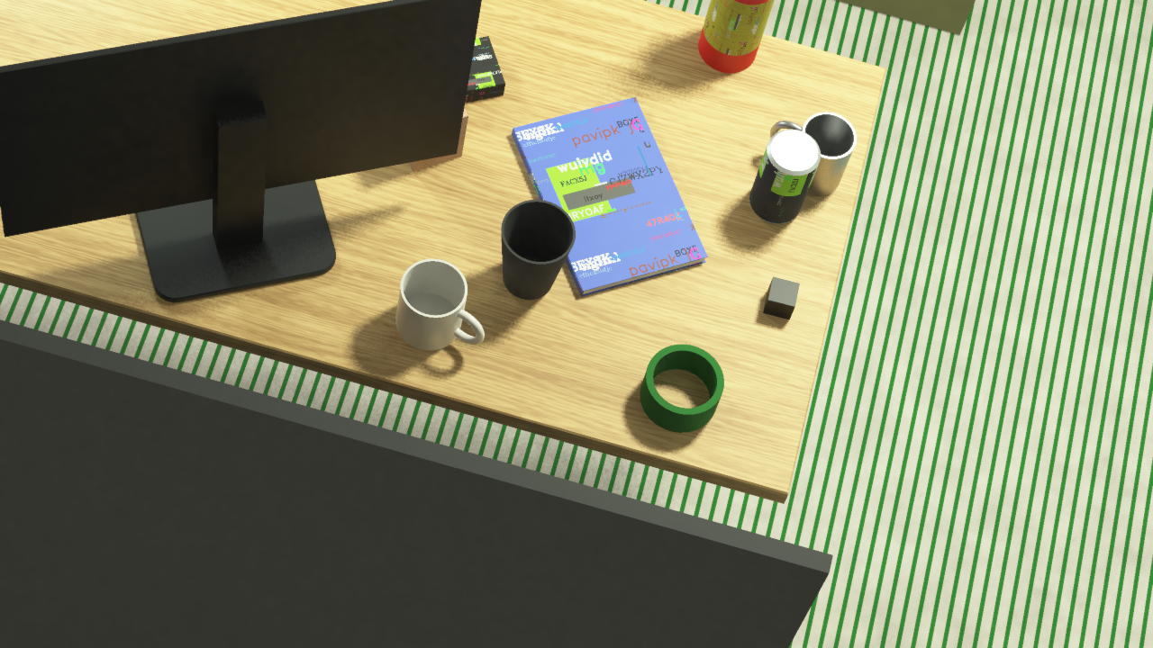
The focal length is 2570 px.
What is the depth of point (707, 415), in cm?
301.8
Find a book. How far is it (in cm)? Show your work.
Position in the image: (611, 194)
Endpoints: (567, 213), (668, 170)
Size in pixels = sqrt((668 - 567)**2 + (213 - 170)**2) = 110 px
Physical size ~ 14.3 cm
Depth = focal length * physical size / size in pixels = 2570 * 14.3 / 110 = 334.1 cm
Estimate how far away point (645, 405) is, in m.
3.033
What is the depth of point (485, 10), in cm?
328.9
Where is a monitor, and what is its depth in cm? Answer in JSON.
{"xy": [232, 134], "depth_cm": 284.6}
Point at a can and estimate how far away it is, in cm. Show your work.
Position in the image: (785, 175)
Endpoints: (760, 167), (809, 185)
Size in pixels = sqrt((809 - 760)**2 + (185 - 167)**2) = 52 px
Physical size ~ 6.3 cm
Depth = focal length * physical size / size in pixels = 2570 * 6.3 / 52 = 311.4 cm
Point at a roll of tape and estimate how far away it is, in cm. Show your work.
Position in the image: (693, 364)
Endpoints: (668, 429), (695, 346)
Size in pixels = sqrt((695 - 668)**2 + (429 - 346)**2) = 87 px
Physical size ~ 10.4 cm
Depth = focal length * physical size / size in pixels = 2570 * 10.4 / 87 = 307.2 cm
